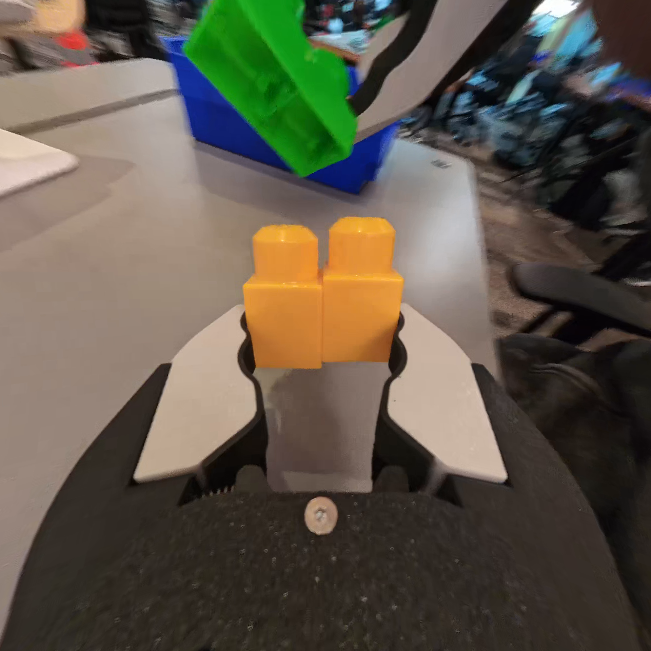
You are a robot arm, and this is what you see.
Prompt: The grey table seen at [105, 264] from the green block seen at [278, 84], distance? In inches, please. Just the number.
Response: 8.3

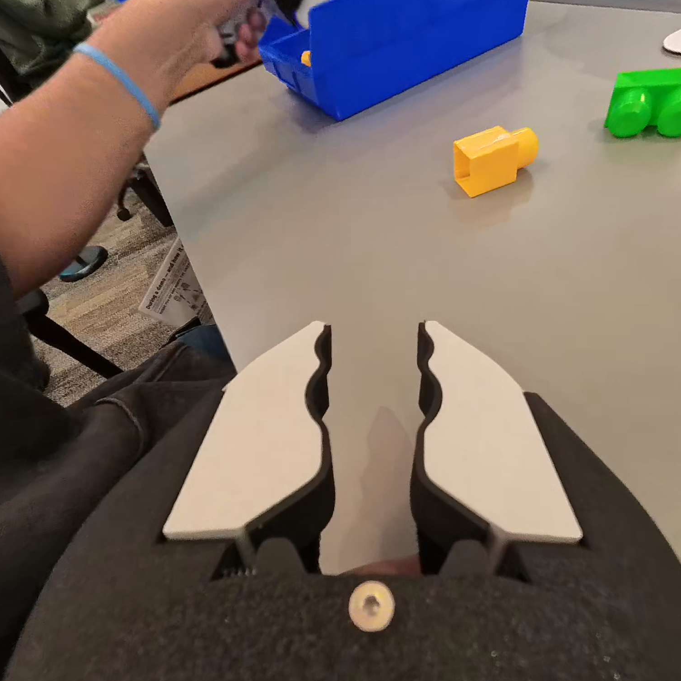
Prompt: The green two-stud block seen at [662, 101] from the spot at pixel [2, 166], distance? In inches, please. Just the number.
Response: 19.4

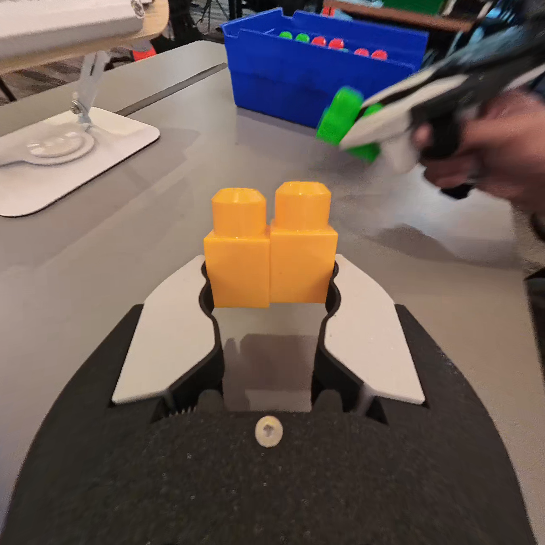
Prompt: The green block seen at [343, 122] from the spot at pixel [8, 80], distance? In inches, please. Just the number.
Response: 134.7

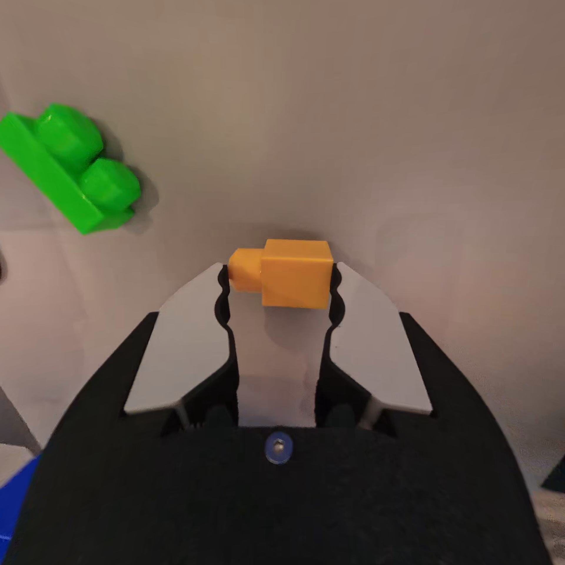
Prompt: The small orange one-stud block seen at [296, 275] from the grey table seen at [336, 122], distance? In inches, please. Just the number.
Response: 3.4

